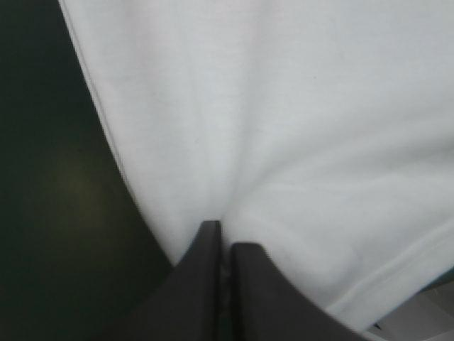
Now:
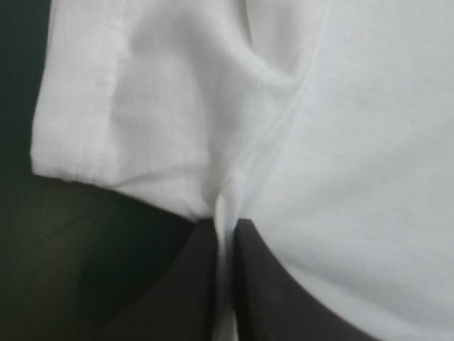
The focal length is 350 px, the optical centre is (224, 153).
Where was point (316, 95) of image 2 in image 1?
out of view
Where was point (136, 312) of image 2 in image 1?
on the gripper
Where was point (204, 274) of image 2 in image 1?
on the gripper
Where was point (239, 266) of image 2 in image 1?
on the gripper
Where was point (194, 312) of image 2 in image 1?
on the gripper
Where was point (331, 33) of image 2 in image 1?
out of view
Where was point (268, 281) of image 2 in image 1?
on the gripper
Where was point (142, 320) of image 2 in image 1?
on the gripper
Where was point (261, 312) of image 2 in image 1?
on the gripper
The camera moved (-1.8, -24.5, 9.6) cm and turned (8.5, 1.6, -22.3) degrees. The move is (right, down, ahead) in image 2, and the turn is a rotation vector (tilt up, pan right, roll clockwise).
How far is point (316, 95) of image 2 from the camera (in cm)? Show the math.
Match in image 1: out of view, so can't triangulate
Estimated depth ≈ 13.8 cm
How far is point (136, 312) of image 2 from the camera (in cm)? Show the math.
Match in image 1: it moves with the camera, so can't triangulate
Estimated depth ≈ 6.8 cm
